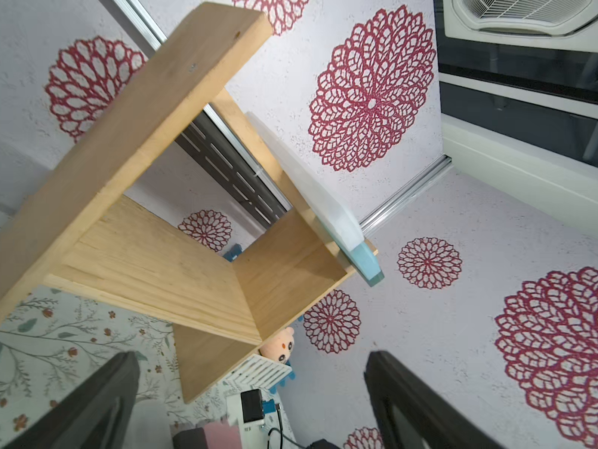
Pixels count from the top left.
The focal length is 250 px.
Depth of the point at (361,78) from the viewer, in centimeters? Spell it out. Sixty-two centimetres
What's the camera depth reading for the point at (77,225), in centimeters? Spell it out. Eighteen centimetres
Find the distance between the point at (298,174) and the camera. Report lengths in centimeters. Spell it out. Twenty-five centimetres
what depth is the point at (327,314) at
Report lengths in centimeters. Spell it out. Ninety-four centimetres
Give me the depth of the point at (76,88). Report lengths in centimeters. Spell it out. Thirty-eight centimetres
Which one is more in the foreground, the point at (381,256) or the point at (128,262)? The point at (128,262)
